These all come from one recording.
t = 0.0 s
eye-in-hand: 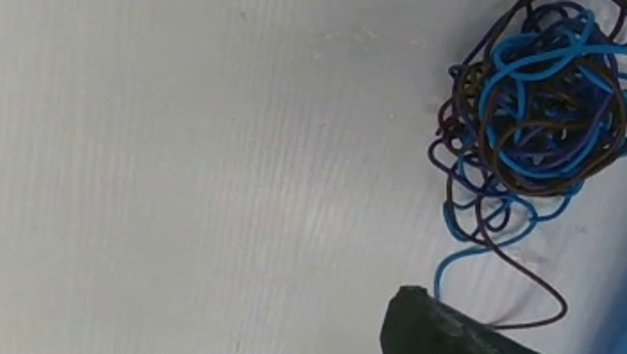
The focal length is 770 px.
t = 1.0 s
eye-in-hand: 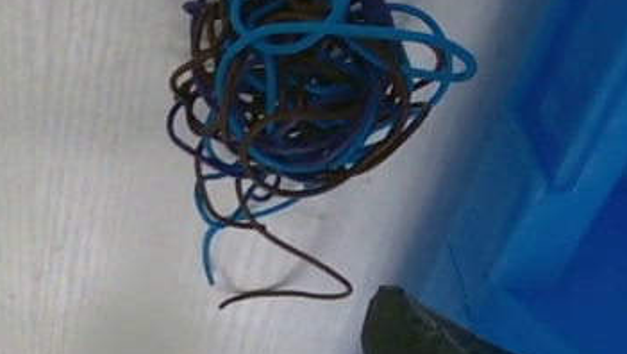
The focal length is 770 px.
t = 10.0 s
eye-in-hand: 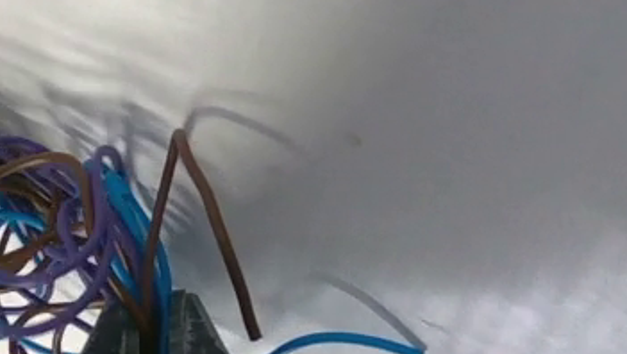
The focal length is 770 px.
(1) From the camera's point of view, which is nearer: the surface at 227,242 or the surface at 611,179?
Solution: the surface at 611,179
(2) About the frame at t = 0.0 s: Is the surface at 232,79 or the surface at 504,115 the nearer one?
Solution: the surface at 504,115
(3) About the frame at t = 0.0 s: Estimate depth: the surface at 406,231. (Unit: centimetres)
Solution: 31.9cm
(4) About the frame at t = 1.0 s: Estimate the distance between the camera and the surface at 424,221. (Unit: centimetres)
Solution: 25.6cm
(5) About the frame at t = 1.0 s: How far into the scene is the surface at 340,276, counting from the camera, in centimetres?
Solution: 26.7cm
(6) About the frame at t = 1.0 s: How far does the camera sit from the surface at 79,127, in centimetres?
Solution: 22.4cm
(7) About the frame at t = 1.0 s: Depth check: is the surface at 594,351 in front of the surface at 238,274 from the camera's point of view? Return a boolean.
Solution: true
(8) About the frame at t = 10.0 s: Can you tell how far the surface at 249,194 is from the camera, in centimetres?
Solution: 12.9cm
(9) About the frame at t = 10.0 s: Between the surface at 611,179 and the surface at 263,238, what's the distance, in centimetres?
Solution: 5.7cm
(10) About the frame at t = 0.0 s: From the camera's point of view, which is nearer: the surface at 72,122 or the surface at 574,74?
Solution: the surface at 574,74
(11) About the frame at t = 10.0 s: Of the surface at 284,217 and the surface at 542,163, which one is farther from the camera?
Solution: the surface at 284,217
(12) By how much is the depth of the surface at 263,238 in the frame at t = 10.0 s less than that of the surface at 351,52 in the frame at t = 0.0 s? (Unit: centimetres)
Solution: 16.5cm
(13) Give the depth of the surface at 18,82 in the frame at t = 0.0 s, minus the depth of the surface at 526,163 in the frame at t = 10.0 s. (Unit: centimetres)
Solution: 21.7cm
